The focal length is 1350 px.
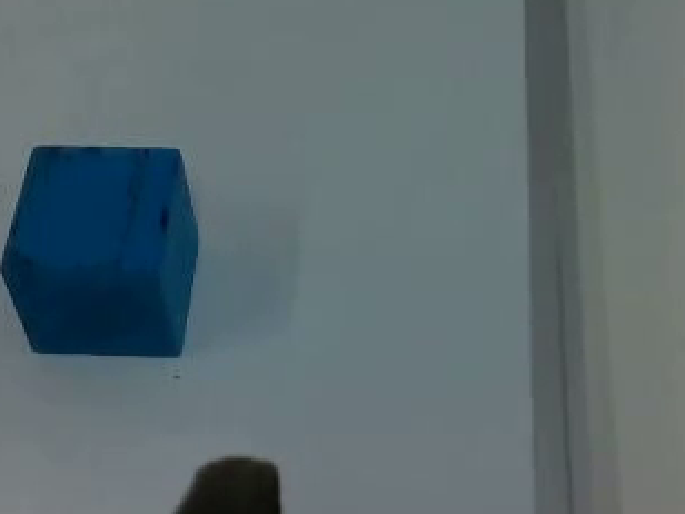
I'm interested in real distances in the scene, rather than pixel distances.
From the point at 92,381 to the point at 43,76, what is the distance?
146 millimetres

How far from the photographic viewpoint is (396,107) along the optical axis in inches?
20.16

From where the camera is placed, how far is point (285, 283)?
46.4 centimetres

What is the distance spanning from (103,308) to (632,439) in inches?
6.68

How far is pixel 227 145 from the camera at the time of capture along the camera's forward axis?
504 mm

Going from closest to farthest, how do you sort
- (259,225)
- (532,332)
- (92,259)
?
(92,259) → (532,332) → (259,225)

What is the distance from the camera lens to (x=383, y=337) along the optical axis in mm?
450

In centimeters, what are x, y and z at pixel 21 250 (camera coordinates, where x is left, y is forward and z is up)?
(9.8, 41.3, 0.2)

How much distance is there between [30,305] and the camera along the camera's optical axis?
1.402 ft

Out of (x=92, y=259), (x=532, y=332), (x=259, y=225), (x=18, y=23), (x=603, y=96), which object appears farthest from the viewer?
(x=18, y=23)

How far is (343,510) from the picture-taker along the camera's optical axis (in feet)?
1.354

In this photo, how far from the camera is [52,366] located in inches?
17.69

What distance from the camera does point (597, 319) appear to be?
0.453 metres

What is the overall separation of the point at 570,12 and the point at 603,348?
0.161 meters

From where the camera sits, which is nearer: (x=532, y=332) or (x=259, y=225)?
(x=532, y=332)

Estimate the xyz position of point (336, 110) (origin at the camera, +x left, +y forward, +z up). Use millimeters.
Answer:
(2, 513, 56)

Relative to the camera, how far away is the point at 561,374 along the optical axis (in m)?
0.439

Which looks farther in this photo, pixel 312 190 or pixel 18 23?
pixel 18 23

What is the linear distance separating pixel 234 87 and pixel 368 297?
113 mm

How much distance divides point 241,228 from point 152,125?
63mm

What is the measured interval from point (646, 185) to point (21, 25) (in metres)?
0.258

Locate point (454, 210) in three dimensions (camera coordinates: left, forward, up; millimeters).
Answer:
(-40, 480, 17)

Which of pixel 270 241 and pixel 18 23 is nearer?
pixel 270 241
